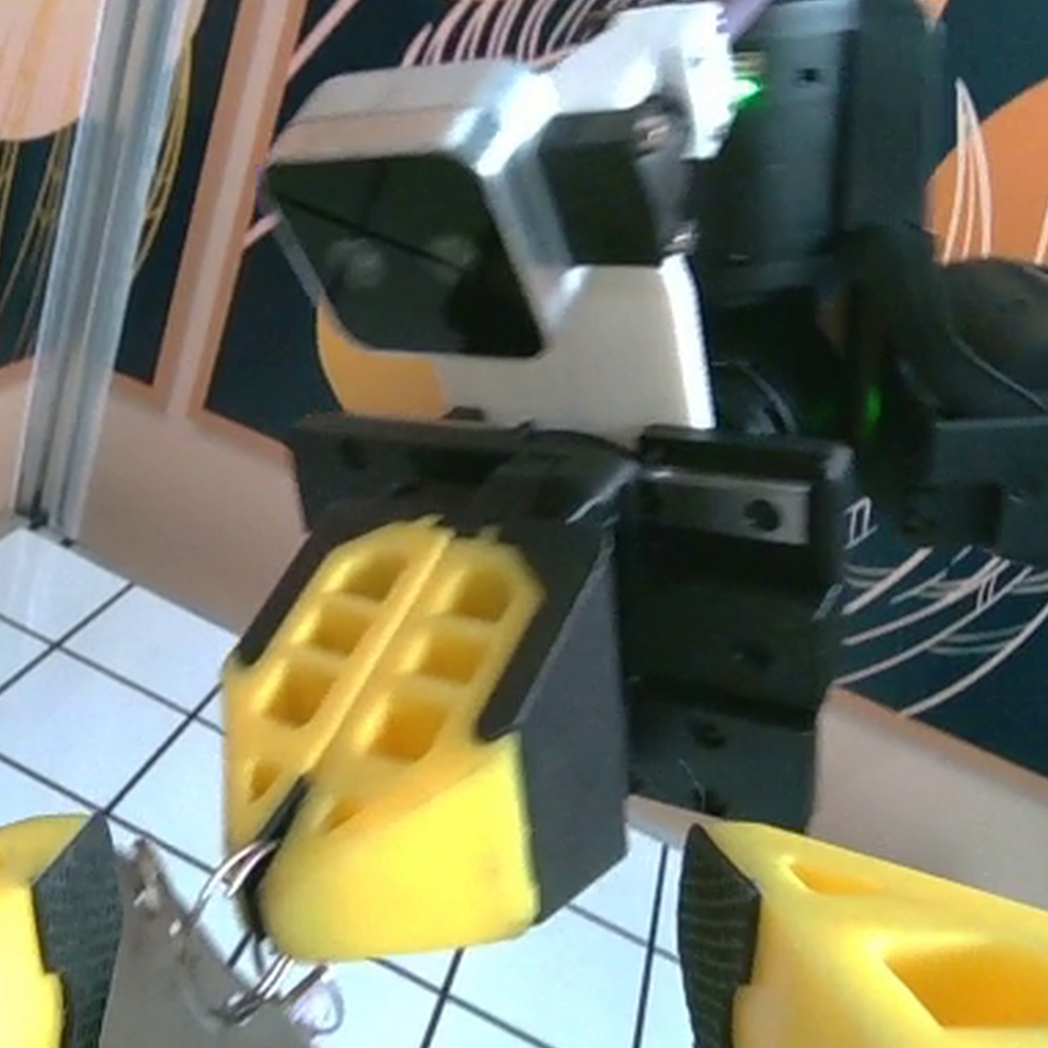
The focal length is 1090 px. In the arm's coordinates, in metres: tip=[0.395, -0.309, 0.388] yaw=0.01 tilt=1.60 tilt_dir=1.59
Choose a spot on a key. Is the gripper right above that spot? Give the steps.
Key: pixel (182, 1024)
Spot straight below the gripper: below the picture
Error right in the picture ≈ -0.012 m
Error up in the picture ≈ 0.029 m
Picture right, in the arm's axes = (cos(yaw), sin(yaw)) = (cos(0.01), sin(0.01)) = (1.000, 0.010)
Picture up, in the arm's axes = (-sin(yaw), cos(yaw)) = (-0.010, 1.000)
Move = error right · picture right + error up · picture up = -0.012 · (1.000, 0.010) + 0.029 · (-0.010, 1.000) = (-0.012, 0.029) m
Goal = tip + move = (0.395, -0.309) + (-0.012, 0.029) = (0.383, -0.280) m
Distance to move = √((-0.012)² + 0.029²) = 0.031 m
Lined up (within 0.02 m)? 0.031 ≥ 0.02, so no
